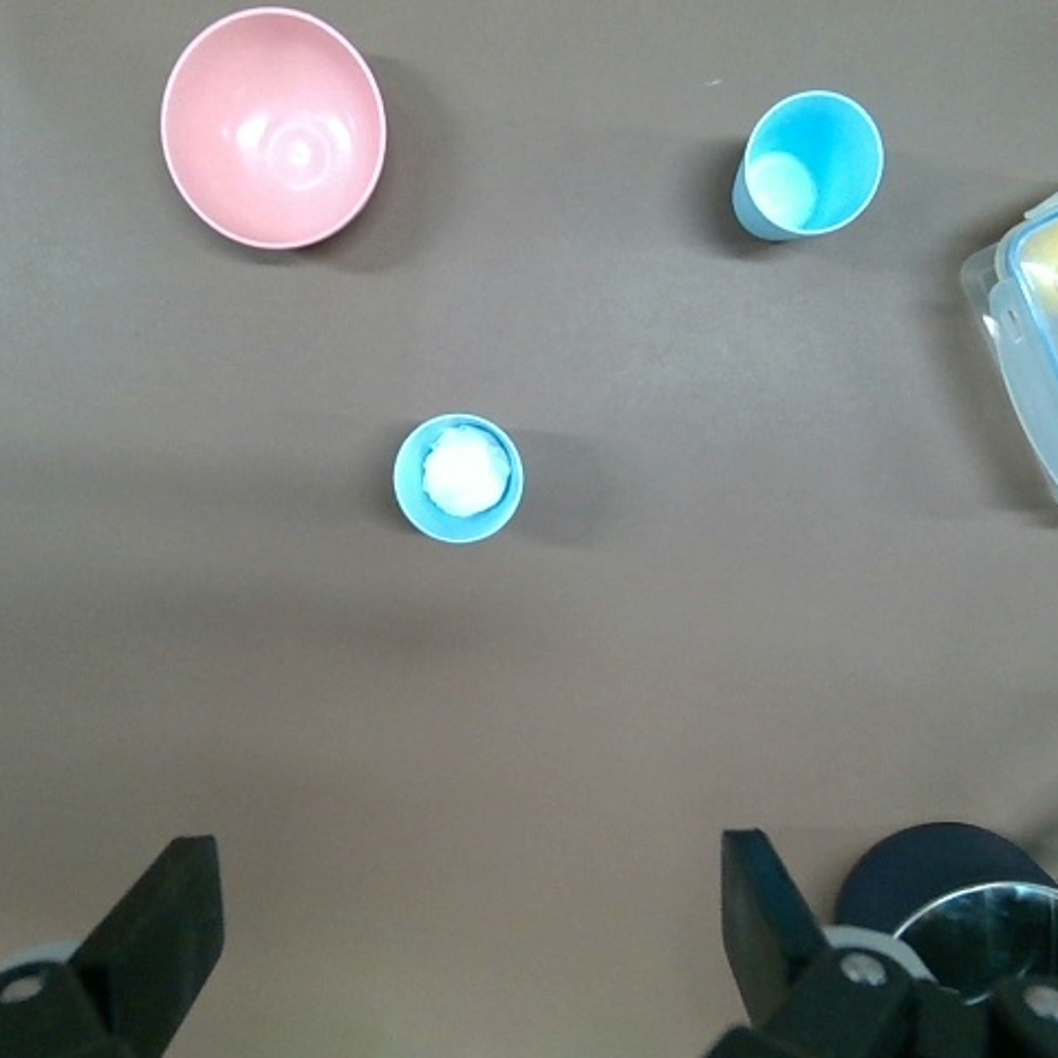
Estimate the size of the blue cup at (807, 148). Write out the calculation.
Physical span ≈ 8.3 cm
Endpoints: (807, 93), (807, 236)
Span in the image = 236 − 93 = 143 px
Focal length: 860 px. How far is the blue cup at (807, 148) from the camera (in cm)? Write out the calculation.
Depth = focal length × physical span / span in the image = 860 × 8.3 / 143 = 49.9 cm
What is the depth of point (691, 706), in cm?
60.1
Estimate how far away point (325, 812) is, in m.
0.622
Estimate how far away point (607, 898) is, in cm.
62.8
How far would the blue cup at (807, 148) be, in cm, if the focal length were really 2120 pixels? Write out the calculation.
Depth = focal length × physical span / span in the image = 2120 × 8.3 / 143 = 123.0 cm
